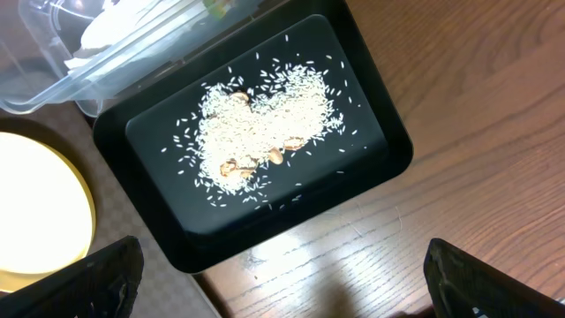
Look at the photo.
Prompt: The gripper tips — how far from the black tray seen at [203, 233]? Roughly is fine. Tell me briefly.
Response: That's about 259 mm.

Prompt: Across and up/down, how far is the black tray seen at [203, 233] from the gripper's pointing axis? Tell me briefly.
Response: It's 90 mm to the left and 147 mm down.

